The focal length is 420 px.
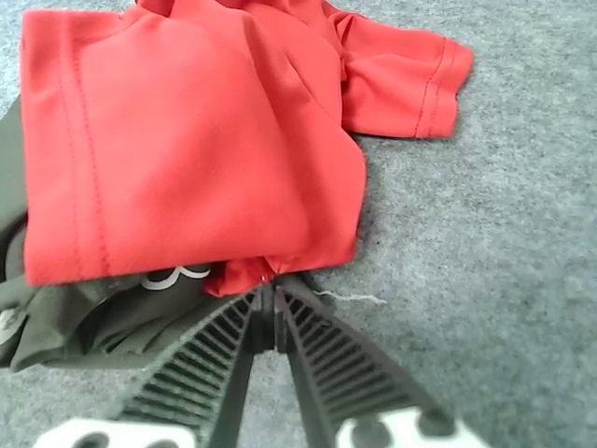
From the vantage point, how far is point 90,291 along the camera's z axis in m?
0.116

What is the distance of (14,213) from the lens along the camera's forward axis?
5.15 inches

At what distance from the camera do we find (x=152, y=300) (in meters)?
0.165

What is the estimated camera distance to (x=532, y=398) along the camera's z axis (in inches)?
6.62

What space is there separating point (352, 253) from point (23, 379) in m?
0.157

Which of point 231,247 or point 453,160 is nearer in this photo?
point 231,247

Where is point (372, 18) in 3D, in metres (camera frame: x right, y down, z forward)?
(0.049, -0.136, 0.278)

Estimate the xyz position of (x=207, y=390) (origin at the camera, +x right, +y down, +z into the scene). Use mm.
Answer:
(-18, 34, 86)

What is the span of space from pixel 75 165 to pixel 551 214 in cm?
20.4

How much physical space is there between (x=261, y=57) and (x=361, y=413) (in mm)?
144

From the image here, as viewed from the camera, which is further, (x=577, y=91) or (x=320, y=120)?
(x=577, y=91)

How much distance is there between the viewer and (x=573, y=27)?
0.259 meters

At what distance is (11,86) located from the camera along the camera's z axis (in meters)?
0.277

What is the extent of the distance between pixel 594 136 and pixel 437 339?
14.2cm

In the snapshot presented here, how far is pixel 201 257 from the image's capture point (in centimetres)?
12.2

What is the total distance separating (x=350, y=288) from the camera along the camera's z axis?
0.638 feet

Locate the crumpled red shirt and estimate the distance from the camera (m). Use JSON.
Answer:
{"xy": [187, 140], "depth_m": 0.129}

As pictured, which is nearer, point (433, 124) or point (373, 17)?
point (433, 124)
